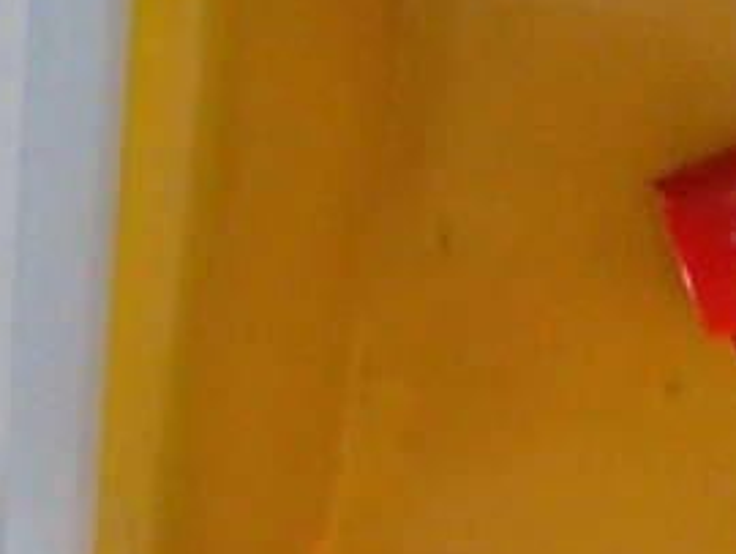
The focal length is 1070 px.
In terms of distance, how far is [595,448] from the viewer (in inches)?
6.80

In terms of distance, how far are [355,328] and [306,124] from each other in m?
0.05

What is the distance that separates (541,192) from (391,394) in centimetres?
3.9

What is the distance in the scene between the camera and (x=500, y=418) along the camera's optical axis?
0.574 ft

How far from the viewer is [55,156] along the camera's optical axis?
10.3cm

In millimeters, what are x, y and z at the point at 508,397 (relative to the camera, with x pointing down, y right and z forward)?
(19, 22, 174)

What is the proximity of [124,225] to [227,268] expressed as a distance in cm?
1.6

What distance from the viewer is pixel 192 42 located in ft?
0.33

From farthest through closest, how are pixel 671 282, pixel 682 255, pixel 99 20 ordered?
pixel 671 282
pixel 682 255
pixel 99 20

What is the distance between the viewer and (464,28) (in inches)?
6.61

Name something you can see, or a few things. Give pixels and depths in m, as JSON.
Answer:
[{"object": "yellow bin", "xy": [481, 440], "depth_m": 0.176}]

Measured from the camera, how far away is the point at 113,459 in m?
0.11

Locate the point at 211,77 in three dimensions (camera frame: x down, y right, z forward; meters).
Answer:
(-0.019, -0.015, 0.103)

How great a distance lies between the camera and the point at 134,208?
0.335 ft

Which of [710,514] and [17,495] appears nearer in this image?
[17,495]

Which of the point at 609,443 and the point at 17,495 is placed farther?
the point at 609,443

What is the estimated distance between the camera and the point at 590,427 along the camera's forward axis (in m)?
0.17

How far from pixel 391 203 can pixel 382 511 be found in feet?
0.17
